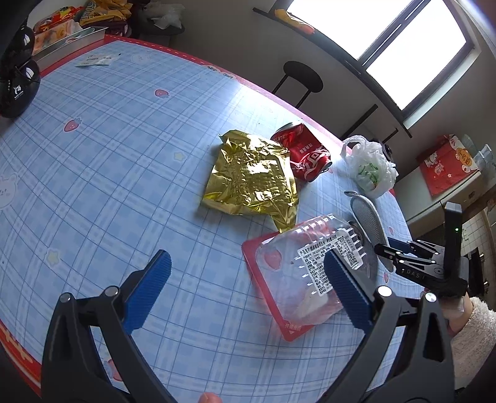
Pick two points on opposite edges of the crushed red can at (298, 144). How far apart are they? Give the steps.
Physical size ≈ 9.3 cm
Endpoints: (284, 125), (319, 174)
Size in the image = √((319 − 284)² + (174 − 125)²) = 60 px
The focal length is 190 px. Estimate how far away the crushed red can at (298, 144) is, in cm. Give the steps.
Distance = focal length × physical size ÷ size in the image = 190 × 9.3 ÷ 60 = 29.5 cm
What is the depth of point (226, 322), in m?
0.153
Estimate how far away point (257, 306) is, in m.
0.175
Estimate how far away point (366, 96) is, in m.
1.013
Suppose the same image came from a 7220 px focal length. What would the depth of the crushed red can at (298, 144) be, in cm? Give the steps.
Distance = focal length × physical size ÷ size in the image = 7220 × 9.3 ÷ 60 = 1119.1 cm
